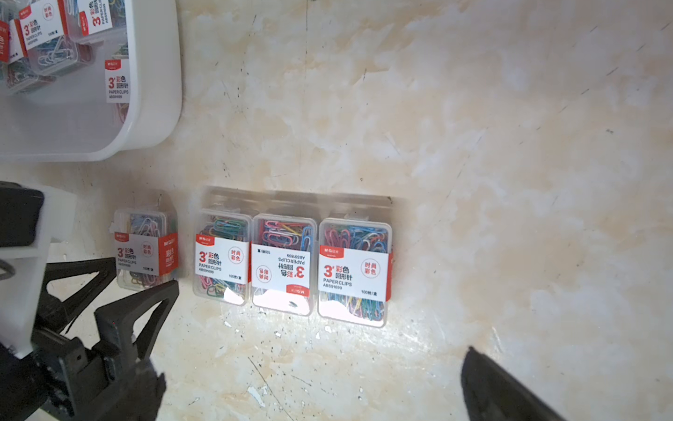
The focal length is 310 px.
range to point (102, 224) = 30 centimeters
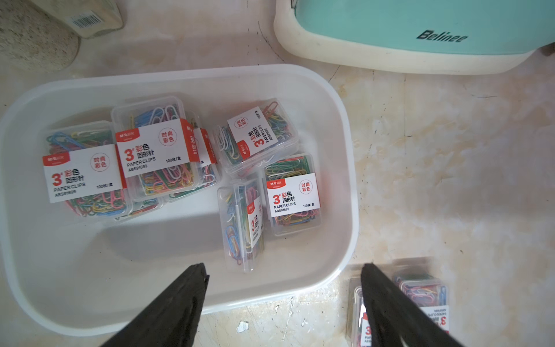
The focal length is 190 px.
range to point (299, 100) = 18 centimeters
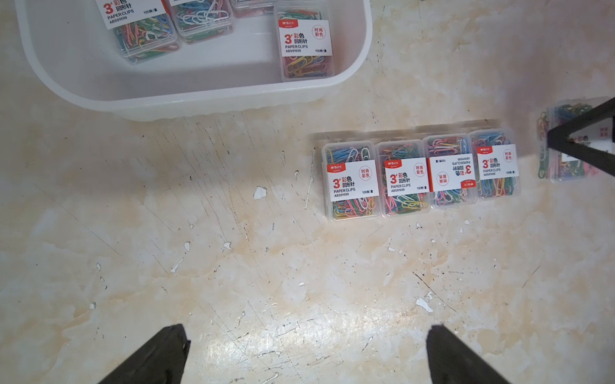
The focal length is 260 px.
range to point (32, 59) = 16 centimeters
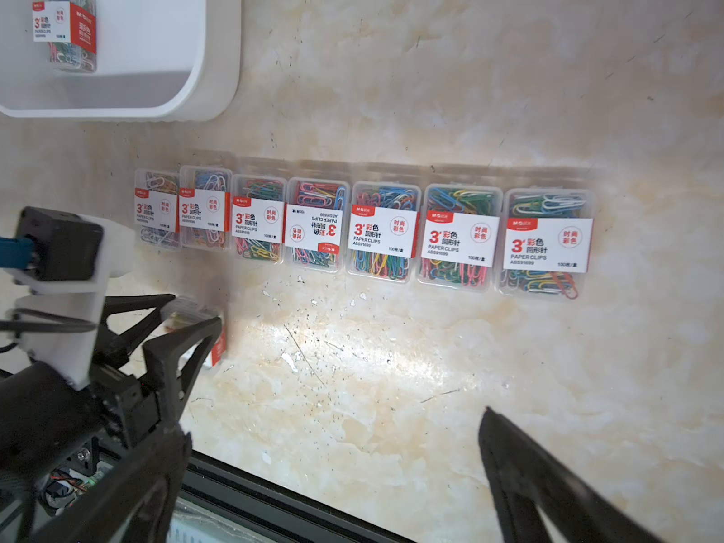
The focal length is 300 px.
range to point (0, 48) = 24 centimeters
